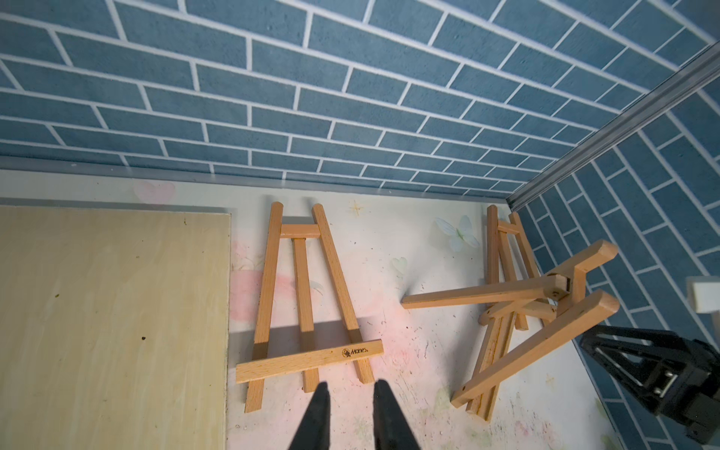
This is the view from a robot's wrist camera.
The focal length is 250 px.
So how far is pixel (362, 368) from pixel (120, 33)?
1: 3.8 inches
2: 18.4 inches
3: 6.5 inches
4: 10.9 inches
2: 18.4 inches

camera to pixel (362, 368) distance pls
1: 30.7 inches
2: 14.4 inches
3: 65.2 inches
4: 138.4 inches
2: 14.4 inches

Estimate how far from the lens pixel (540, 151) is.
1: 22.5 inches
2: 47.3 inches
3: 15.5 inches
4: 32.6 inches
1: 22.5 inches

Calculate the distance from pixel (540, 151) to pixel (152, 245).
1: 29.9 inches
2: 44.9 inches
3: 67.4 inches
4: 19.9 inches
1: 29.9 inches

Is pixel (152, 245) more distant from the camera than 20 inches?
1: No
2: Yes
1: No

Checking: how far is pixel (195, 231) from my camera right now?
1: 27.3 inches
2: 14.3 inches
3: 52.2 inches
2: 14.3 inches

